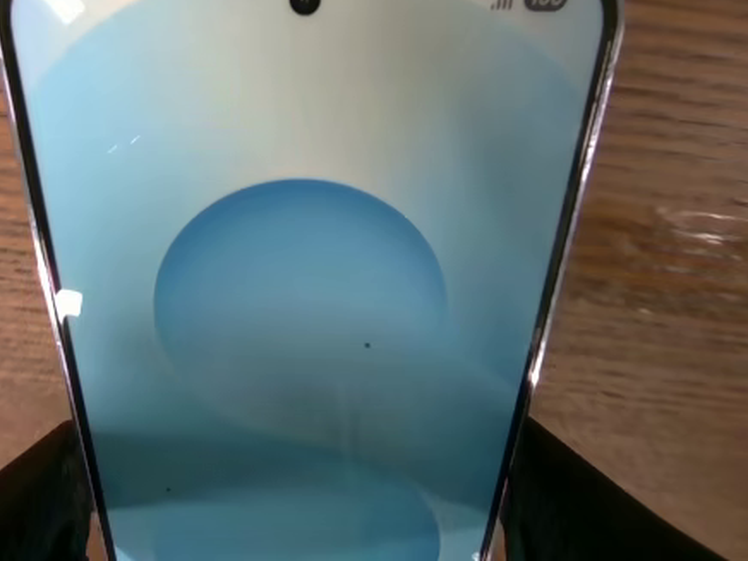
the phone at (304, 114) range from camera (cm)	7.1
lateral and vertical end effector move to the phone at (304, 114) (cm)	0.2 right, 5.7 up
